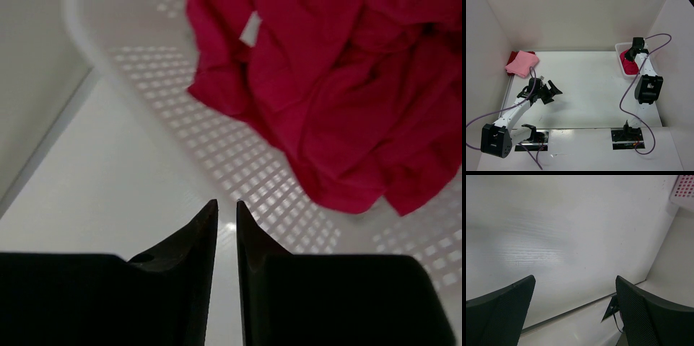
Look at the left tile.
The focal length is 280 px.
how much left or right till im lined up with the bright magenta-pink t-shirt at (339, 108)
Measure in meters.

0.084 m to the right

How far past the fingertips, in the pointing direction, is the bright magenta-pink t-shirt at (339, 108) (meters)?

~0.096 m

